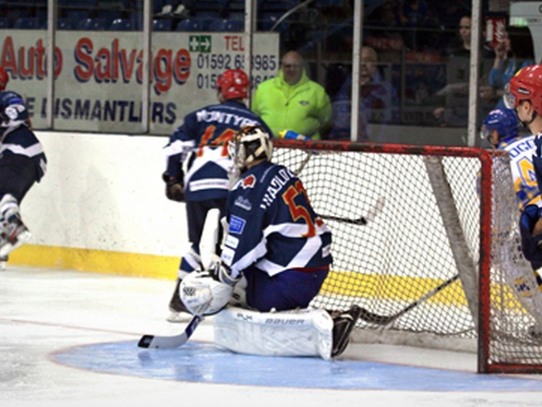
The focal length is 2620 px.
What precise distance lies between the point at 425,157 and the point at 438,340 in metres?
0.83

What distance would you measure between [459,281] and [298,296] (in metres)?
1.20

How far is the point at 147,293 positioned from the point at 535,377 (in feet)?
18.5

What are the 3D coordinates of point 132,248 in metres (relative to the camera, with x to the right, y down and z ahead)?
(-0.89, 0.29, 16.89)

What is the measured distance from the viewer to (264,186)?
1060cm

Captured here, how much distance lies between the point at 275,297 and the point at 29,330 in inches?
69.0

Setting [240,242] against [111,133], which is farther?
[111,133]

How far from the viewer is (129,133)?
57.5 feet

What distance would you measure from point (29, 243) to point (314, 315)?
7615 millimetres

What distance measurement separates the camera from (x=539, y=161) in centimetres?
912

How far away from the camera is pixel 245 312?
426 inches

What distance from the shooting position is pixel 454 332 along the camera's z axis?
11.6 m

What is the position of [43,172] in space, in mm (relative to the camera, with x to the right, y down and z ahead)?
(-1504, -202, 17281)

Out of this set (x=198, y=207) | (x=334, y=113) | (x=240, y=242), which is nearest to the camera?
(x=240, y=242)

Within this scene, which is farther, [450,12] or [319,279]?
[450,12]

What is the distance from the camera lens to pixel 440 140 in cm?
1516

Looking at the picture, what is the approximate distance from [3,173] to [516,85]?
8118 mm

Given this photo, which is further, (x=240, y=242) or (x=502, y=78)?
(x=502, y=78)

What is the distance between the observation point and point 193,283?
10.6m

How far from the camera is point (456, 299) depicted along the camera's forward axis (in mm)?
11727

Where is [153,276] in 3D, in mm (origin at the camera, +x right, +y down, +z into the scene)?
(-751, 462, 16687)

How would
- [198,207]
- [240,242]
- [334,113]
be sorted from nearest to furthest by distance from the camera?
[240,242]
[198,207]
[334,113]

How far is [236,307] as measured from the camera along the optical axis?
1101 cm
